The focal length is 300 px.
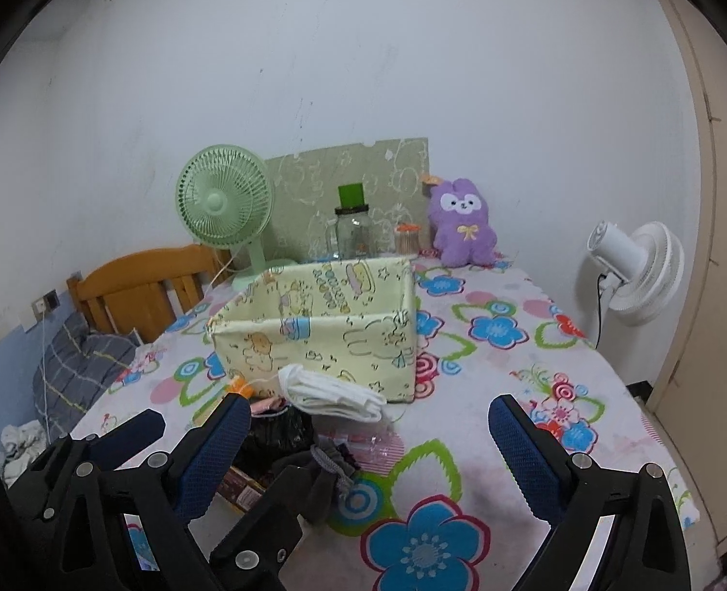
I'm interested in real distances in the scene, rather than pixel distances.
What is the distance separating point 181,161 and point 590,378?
1001mm

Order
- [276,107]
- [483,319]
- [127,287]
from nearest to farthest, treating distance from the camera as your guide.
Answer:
1. [483,319]
2. [276,107]
3. [127,287]

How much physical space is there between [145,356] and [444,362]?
1.561 ft

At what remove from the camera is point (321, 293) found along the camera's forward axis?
15.40 inches

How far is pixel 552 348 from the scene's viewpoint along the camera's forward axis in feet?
1.000

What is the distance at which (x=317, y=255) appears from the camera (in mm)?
770

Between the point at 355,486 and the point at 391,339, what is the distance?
4.79 inches

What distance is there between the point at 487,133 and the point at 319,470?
0.745 m

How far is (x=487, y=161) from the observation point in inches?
24.81

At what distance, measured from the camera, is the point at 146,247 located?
790 millimetres

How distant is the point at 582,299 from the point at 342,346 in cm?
84.6

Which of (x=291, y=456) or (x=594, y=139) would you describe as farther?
(x=594, y=139)

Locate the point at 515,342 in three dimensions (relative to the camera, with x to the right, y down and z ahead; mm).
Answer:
(187, 56, 330)

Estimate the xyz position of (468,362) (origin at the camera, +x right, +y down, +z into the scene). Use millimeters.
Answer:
(117, 74, 312)

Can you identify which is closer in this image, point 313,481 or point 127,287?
point 313,481

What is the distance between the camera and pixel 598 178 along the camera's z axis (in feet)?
1.939

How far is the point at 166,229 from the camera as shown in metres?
0.763

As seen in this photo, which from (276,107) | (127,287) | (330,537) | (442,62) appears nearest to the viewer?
(330,537)

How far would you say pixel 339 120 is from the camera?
2.053 feet

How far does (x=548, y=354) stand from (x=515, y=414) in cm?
26.7

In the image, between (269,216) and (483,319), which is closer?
(483,319)

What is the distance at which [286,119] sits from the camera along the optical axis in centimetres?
62.9

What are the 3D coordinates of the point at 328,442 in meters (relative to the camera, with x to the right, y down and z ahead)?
(-0.026, 0.108, 0.199)
